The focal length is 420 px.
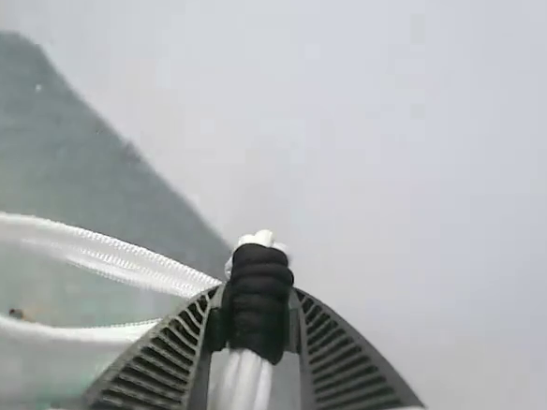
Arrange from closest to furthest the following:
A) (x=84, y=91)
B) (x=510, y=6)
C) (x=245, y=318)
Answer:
(x=245, y=318), (x=510, y=6), (x=84, y=91)

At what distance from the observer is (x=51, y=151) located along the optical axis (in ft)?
1.622

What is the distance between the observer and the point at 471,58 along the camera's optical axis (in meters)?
0.355

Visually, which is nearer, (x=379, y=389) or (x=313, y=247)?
(x=379, y=389)

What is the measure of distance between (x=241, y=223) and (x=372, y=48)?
24.2 centimetres

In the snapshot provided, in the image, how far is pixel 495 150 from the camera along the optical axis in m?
0.362

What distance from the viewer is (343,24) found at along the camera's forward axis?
1.320 ft

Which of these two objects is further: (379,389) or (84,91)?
(84,91)

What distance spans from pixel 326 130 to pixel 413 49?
0.110 meters

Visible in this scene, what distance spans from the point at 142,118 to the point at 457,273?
413mm

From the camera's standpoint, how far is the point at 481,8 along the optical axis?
0.344 meters

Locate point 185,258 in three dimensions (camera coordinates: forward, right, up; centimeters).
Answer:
(47.1, -9.7, -6.0)

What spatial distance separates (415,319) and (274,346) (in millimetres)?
351

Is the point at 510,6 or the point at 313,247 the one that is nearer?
the point at 510,6

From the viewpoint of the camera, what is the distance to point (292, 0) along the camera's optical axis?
1.388 feet

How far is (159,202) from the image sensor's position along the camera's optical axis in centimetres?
51.7

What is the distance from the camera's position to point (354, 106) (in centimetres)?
41.2

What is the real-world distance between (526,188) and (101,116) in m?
0.512

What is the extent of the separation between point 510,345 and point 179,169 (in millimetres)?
411

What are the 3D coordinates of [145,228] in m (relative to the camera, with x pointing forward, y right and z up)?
(0.476, -0.143, -0.027)

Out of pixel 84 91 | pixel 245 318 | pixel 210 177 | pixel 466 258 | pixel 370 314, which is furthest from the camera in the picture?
pixel 84 91

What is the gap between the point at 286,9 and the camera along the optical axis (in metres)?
0.428

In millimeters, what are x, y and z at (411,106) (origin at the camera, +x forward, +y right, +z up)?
(387, 127, 91)
